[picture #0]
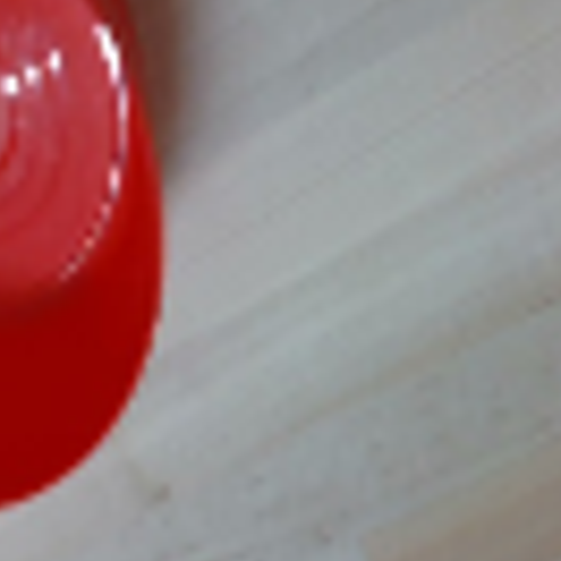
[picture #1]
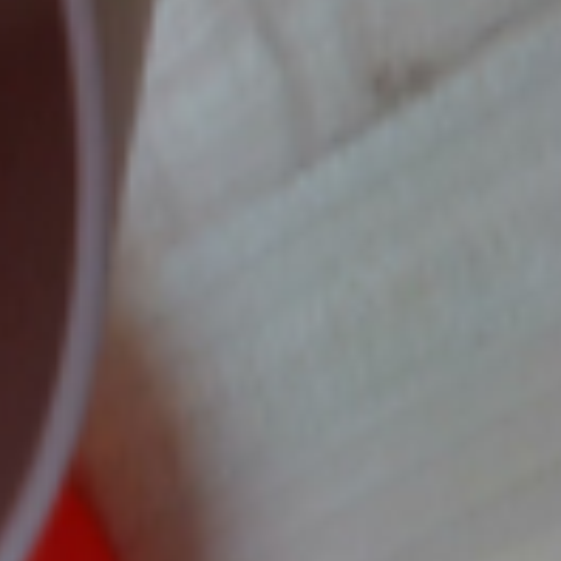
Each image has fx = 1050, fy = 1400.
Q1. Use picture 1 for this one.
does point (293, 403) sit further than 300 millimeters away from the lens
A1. No.

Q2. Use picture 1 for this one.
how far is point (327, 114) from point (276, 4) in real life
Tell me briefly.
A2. Around 16 millimeters.

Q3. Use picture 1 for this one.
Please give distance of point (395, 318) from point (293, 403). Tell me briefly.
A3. Somewhere around 23 millimeters.

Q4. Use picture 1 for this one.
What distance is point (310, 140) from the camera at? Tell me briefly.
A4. Maybe 175 millimeters.

